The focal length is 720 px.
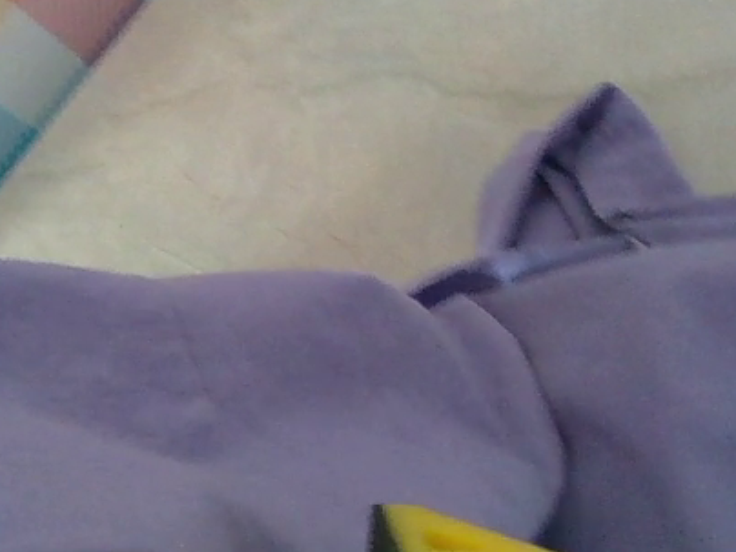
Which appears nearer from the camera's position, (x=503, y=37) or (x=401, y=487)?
(x=401, y=487)

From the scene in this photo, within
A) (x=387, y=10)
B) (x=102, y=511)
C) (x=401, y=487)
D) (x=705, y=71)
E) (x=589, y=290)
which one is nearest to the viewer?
(x=102, y=511)

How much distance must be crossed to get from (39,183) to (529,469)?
1.763 feet

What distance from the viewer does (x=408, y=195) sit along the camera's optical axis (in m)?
0.396

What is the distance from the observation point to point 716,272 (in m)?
0.219

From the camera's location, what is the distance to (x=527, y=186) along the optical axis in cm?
32.4

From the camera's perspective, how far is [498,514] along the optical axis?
0.192m

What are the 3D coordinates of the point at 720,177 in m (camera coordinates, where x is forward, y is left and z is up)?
(0.319, -0.146, 0.041)

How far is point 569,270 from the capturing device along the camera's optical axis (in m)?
0.262

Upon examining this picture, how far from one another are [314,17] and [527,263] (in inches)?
11.65

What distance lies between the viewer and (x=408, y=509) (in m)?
0.089

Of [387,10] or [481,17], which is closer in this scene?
[481,17]

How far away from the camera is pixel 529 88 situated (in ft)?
1.270

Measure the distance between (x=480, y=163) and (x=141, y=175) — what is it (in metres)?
0.277

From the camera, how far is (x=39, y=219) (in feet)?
1.917

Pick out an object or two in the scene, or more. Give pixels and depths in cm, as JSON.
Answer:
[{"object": "table", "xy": [432, 17], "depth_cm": 44.5}, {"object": "shirt", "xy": [70, 381], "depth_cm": 10.6}]

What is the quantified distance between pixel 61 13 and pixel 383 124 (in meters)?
0.415

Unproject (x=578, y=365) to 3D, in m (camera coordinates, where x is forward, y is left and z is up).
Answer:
(0.240, -0.067, -0.029)
